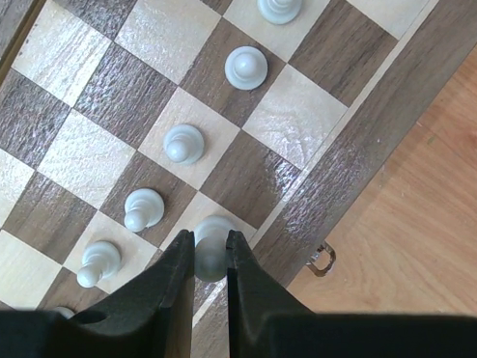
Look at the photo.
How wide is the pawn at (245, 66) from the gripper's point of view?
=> 1.5 cm
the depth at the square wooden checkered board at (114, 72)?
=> 16.0 cm
